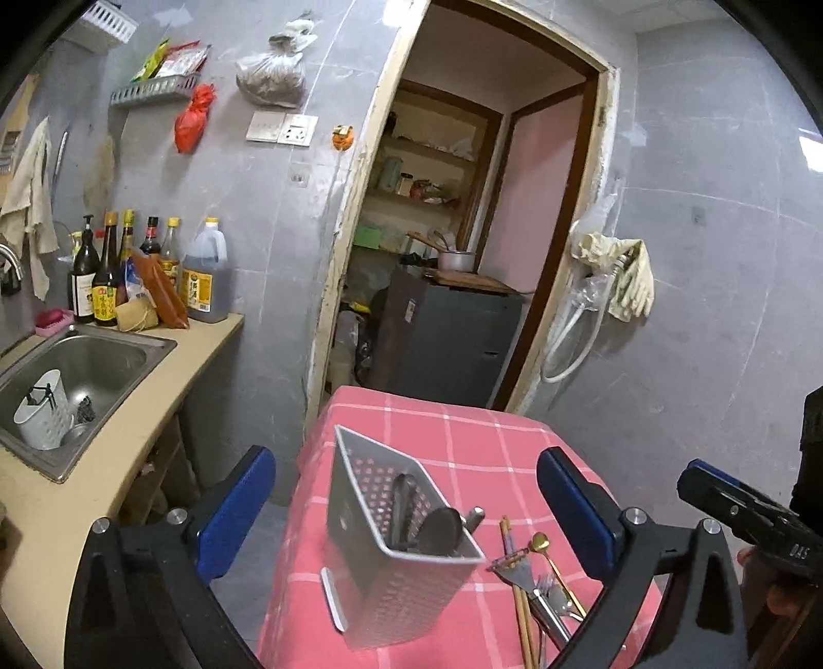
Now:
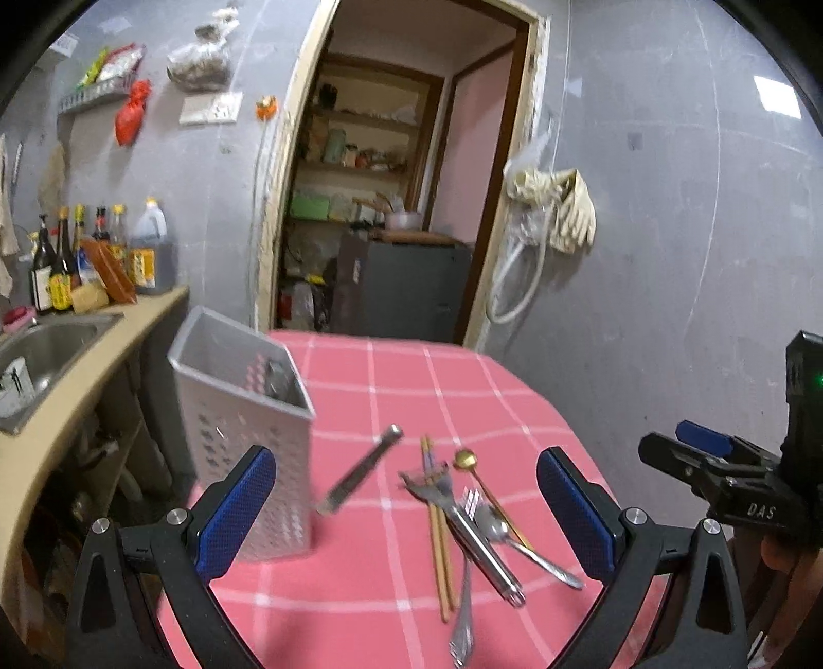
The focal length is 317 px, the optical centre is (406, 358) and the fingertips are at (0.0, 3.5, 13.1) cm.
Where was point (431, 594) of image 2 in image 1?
[519, 663]
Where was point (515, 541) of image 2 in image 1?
[575, 612]
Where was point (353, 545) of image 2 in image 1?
[454, 626]
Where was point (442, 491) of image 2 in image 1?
[524, 575]
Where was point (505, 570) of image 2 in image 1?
[567, 634]
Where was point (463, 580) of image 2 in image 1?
[539, 648]
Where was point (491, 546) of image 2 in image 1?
[560, 618]
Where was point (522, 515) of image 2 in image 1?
[581, 591]
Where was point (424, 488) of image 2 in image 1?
[509, 571]
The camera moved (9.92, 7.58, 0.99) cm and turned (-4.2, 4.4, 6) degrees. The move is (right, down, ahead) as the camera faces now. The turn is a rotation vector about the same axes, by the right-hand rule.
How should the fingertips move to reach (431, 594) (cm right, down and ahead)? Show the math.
Match in image 1: (519, 663)
Lens distortion: too large to triangulate
Depth by eye ≈ 19.5 cm
Right of the camera ≈ 1.9 cm
Down from the camera ≈ 18.3 cm
Offset = (right, down, depth) - fingertips = (1.9, 18.3, 19.5) - (0.0, 3.5, 13.1) = (1.9, 14.8, 6.4) cm
Between the fingers? no
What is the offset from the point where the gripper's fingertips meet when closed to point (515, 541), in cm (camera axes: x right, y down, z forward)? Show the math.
Match in image 1: (575, 612)
Lens distortion: too large to triangulate
Depth by eye ≈ 26.0 cm
Right of the camera ≈ 10.6 cm
Down from the camera ≈ 17.9 cm
Offset = (right, down, depth) - fingertips = (10.6, 17.9, 26.0) - (0.0, 3.5, 13.1) = (10.6, 14.4, 12.9) cm
Between the fingers? no
